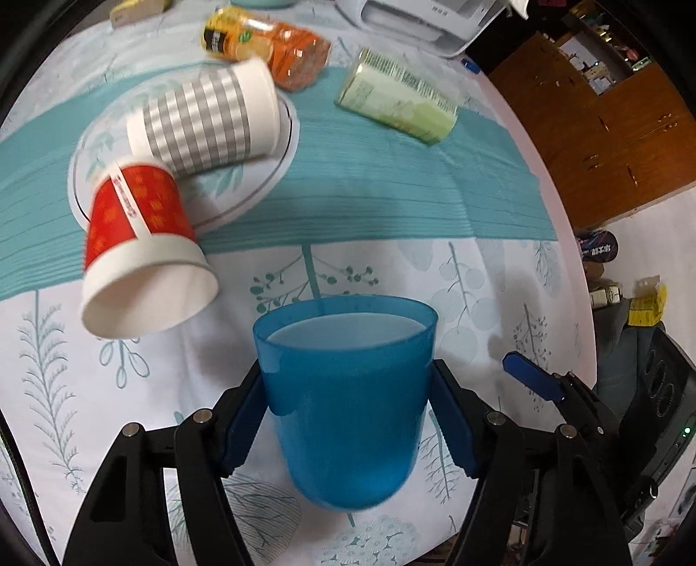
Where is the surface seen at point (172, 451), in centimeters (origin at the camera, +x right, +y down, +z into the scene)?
(-5.5, 5.0, 6.1)

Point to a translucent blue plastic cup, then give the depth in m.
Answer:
(346,404), 0.083 m

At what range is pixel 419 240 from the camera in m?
0.207

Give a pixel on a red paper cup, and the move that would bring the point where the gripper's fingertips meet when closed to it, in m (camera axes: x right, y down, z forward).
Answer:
[144, 256], offset (-0.071, -0.049, -0.056)

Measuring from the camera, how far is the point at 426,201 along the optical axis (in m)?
0.221

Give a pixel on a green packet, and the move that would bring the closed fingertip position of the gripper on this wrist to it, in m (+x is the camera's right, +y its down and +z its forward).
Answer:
(398, 94), offset (0.044, -0.204, 0.045)

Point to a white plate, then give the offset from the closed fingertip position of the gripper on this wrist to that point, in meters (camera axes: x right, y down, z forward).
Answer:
[279,174], offset (-0.048, -0.121, 0.044)

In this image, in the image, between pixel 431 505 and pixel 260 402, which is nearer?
pixel 260 402

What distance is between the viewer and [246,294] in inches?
5.93

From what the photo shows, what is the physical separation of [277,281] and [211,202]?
0.071 m

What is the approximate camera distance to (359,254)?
0.604 ft

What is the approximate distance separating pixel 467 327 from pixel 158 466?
225 mm

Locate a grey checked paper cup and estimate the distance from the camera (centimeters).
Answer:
[204, 122], 10.6 centimeters

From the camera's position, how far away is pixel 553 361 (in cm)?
25.9

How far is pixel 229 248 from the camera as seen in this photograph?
151 mm

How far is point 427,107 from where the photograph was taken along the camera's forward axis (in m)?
0.186

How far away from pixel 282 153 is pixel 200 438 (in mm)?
190

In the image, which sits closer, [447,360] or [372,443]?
[372,443]

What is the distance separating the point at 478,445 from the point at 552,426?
12.63 inches

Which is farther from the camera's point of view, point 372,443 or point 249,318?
point 249,318

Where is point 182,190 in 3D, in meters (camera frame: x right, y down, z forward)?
(-0.110, -0.071, 0.145)

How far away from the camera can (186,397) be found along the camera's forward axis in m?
0.124

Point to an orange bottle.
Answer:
[269, 42]
